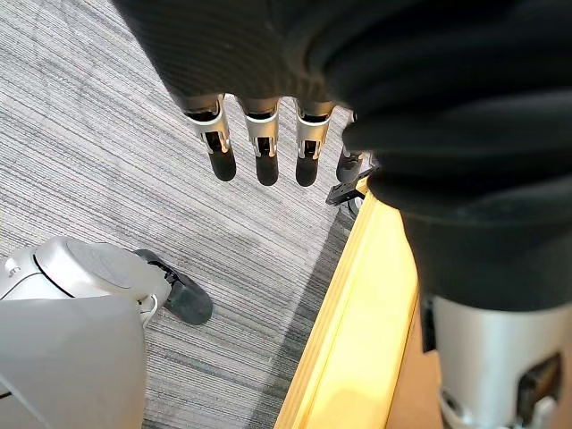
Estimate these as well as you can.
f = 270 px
Input: Depth-wise, pixel column 161, row 371 or pixel column 370, row 97: which comes first?
Output: pixel column 370, row 97
Input: Depth-wise, pixel column 241, row 148 or pixel column 40, row 174: which comes first?
Output: pixel column 40, row 174
Input: Depth-wise, pixel column 6, row 253 or pixel column 89, row 43: which comes first?
Output: pixel column 6, row 253
Input: Give the depth of pixel column 181, row 327 relative to the camera. Answer in inches.
Output: 20.4 inches
